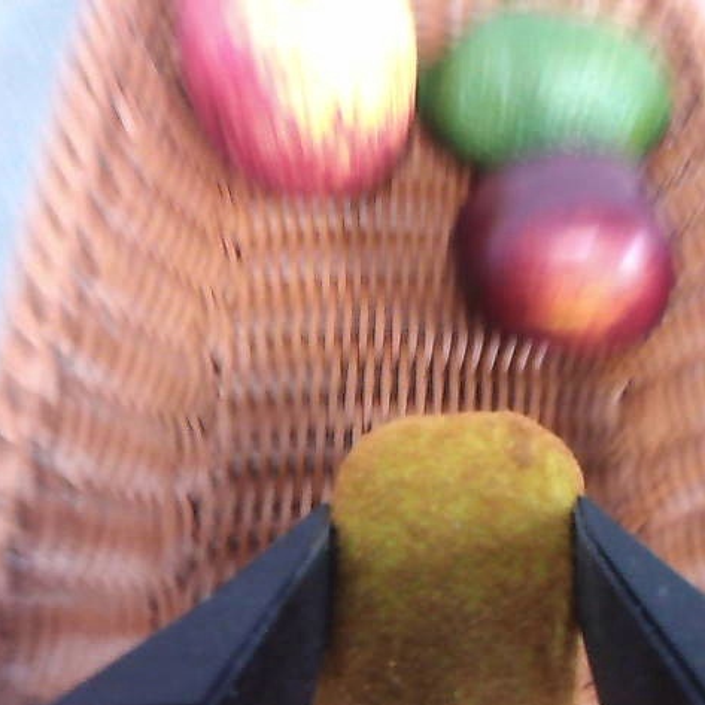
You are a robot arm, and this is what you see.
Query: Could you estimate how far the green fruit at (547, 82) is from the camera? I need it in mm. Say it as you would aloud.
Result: two hundred one millimetres
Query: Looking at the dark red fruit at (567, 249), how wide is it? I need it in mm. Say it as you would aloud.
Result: fifty-seven millimetres
